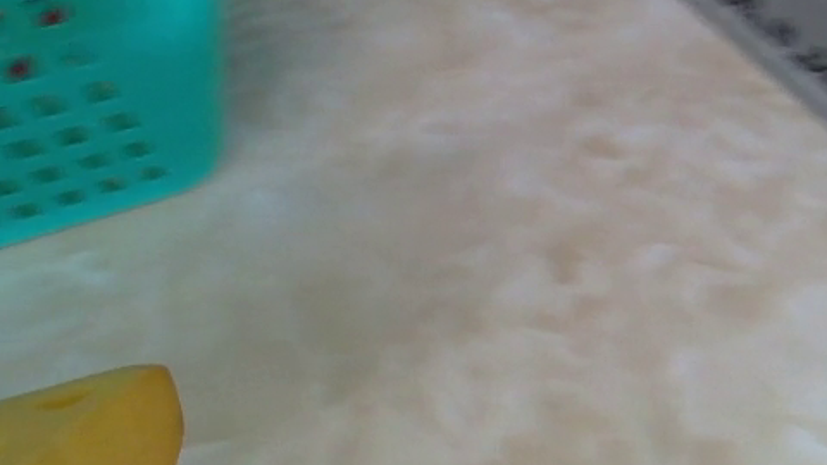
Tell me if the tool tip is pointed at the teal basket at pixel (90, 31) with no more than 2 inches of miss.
no
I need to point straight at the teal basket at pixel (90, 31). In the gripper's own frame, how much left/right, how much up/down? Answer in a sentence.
Go 3.4 inches left and 1.3 inches up.
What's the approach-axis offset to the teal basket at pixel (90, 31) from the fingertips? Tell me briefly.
Still 2.6 inches.
